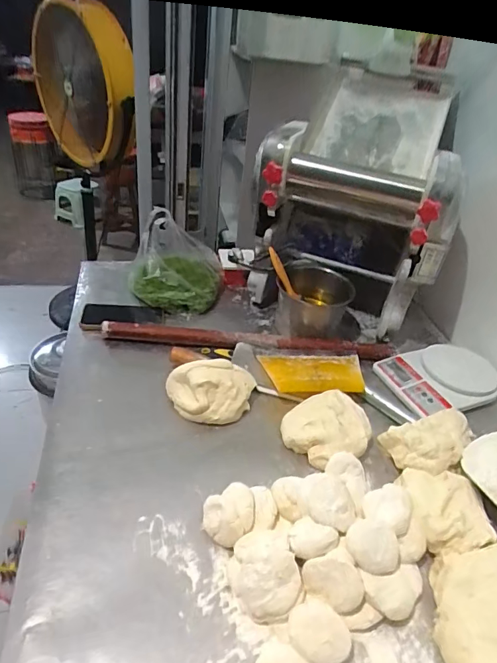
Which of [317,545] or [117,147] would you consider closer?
[317,545]

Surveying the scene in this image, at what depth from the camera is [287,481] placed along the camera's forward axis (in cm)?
57.6

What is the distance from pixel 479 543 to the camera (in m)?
0.523

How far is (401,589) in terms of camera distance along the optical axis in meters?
0.490

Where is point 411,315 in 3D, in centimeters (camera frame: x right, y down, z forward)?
(37.1, -3.5, 98.2)

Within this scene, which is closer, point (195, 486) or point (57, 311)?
point (195, 486)

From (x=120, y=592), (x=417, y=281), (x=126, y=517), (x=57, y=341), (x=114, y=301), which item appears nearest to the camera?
(x=120, y=592)

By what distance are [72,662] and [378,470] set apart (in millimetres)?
448

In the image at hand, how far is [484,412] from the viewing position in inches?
30.55

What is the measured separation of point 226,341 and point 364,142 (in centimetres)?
48.7

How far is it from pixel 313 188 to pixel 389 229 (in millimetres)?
201

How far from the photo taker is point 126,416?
68.5cm

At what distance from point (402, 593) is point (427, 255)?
523 mm

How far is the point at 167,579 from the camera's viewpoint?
49.9 centimetres

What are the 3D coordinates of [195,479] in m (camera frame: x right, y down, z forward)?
(-0.075, 0.207, 0.605)

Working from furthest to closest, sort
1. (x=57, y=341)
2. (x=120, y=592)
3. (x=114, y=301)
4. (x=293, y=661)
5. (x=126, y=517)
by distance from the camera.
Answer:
(x=57, y=341), (x=114, y=301), (x=126, y=517), (x=120, y=592), (x=293, y=661)

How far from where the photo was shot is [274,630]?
46.7 cm

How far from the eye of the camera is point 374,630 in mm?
479

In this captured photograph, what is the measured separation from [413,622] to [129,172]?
261.2 cm

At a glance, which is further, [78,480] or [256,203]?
[256,203]

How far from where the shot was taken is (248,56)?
3.897 ft

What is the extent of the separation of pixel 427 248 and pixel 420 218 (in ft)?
0.189

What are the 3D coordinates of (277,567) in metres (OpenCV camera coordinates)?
(0.031, 0.254, 0.465)
